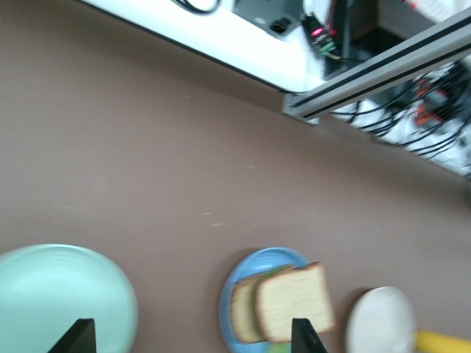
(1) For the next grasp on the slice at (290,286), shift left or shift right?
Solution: Right!
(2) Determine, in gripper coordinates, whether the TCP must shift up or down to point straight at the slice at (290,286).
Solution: Shift down.
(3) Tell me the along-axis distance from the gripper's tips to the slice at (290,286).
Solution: Still 31.0 centimetres.
